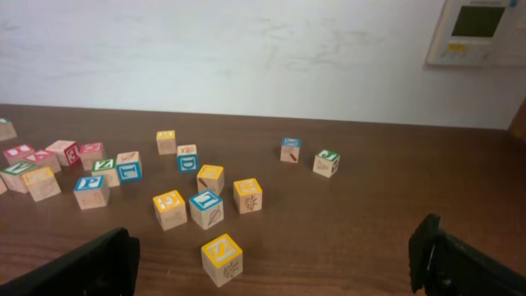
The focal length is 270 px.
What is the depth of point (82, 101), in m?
0.636
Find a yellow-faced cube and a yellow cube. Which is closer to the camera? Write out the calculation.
Yellow-faced cube: at (222, 252), depth: about 25.8 cm
Yellow cube: at (247, 188), depth: about 34.6 cm
Depths: 25.8 < 34.6
Closer: yellow-faced cube
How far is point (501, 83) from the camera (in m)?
0.578
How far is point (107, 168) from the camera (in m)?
0.376
